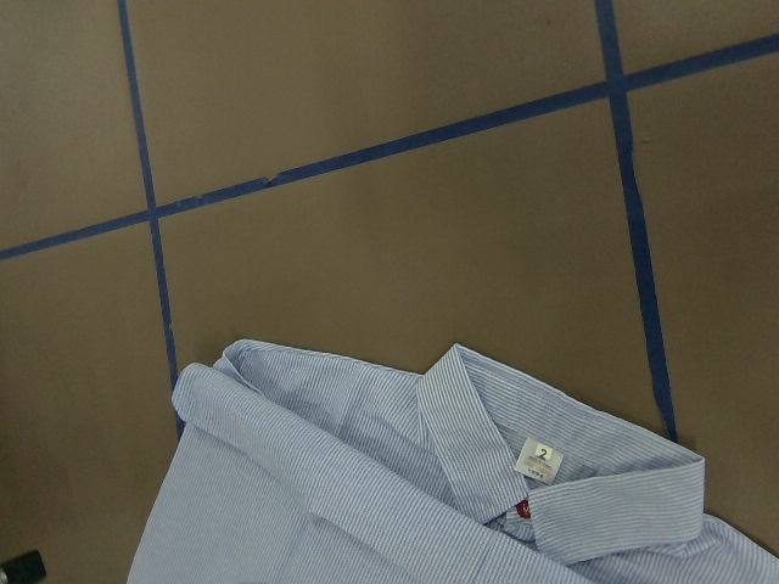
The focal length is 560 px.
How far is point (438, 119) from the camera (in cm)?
39.4
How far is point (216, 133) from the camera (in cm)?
47.3
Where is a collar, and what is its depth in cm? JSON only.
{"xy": [626, 492], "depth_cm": 34.1}
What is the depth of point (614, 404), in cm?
35.3
